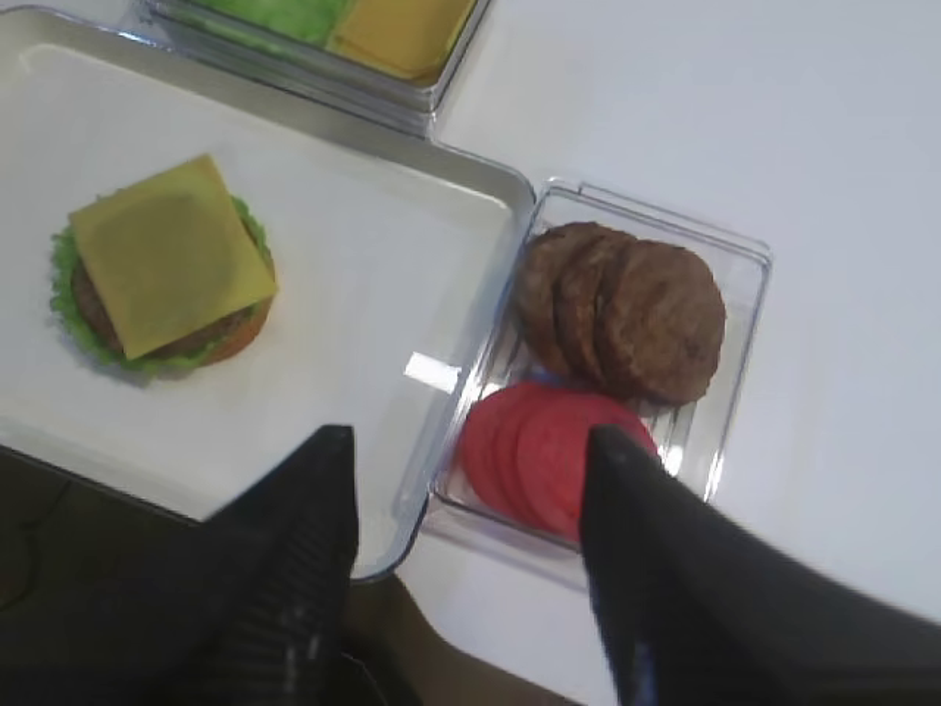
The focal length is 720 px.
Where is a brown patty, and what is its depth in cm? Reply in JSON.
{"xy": [662, 319], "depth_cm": 39.0}
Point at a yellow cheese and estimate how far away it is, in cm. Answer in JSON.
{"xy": [168, 253], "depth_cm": 38.1}
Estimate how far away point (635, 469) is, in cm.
10.0
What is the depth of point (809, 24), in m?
0.513
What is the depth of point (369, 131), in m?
0.452
